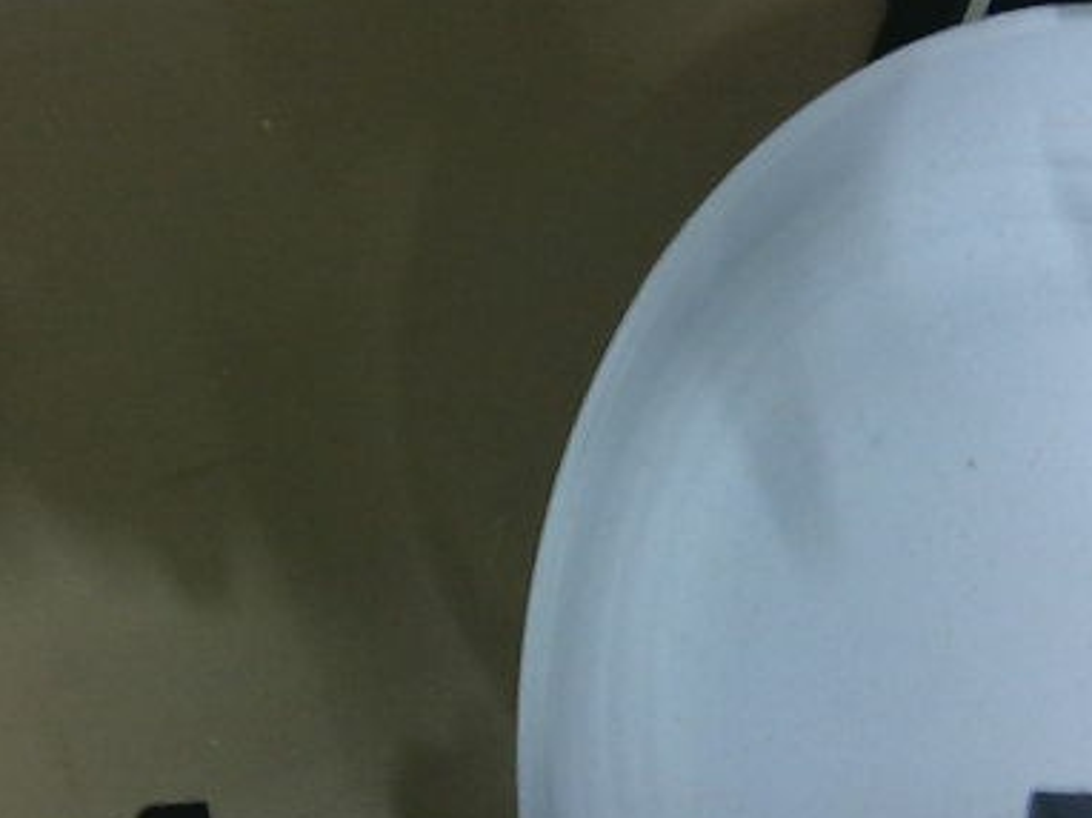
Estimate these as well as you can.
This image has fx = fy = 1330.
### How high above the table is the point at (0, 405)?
0.000 meters.

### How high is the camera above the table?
0.206 meters.

